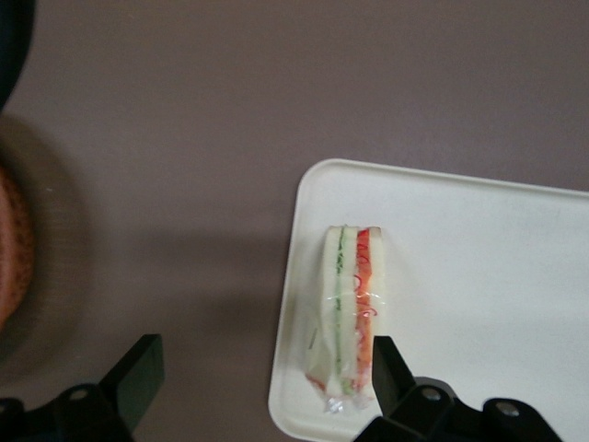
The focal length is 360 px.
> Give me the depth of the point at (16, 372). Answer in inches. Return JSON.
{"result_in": 15}
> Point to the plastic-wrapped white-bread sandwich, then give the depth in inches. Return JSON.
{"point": [349, 318], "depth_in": 10}
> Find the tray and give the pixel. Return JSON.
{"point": [479, 304]}
